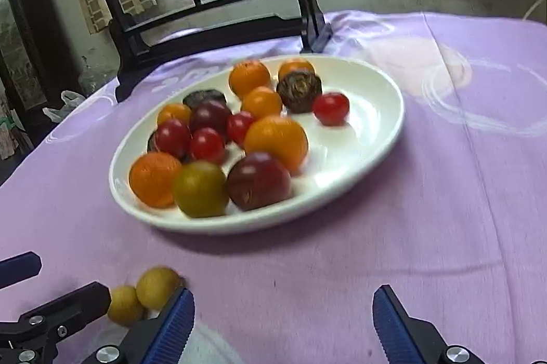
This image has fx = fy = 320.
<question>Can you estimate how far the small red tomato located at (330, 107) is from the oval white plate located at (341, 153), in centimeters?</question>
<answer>4.4</answer>
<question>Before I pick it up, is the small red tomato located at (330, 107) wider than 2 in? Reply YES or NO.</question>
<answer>NO.</answer>
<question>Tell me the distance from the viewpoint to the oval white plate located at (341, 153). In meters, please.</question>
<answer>0.236</answer>
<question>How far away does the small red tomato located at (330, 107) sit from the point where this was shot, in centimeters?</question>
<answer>25.0</answer>
